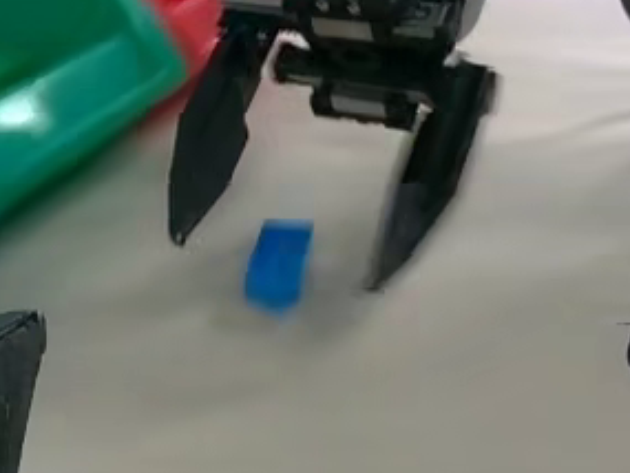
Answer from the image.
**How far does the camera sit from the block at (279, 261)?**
24.0 centimeters or so.

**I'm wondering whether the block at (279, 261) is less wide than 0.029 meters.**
Yes.

